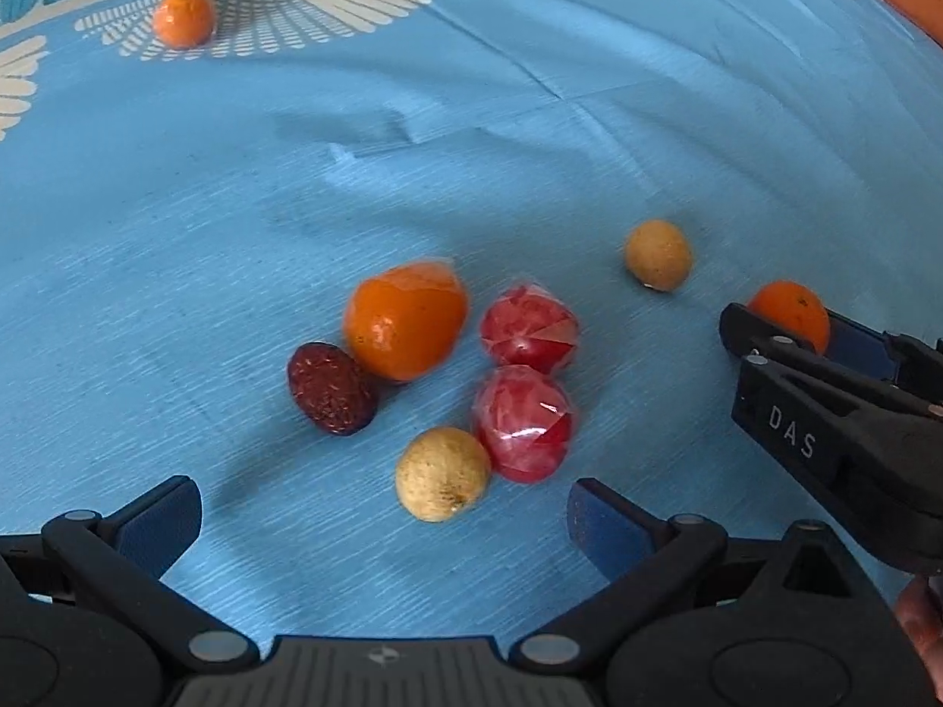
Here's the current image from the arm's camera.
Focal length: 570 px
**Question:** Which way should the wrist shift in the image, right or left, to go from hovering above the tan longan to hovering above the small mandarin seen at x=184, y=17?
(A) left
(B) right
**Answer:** (A)

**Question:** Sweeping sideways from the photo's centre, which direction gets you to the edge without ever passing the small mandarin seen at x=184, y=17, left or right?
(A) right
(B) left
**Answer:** (A)

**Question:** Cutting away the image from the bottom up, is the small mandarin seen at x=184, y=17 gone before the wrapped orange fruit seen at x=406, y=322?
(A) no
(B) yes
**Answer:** (A)

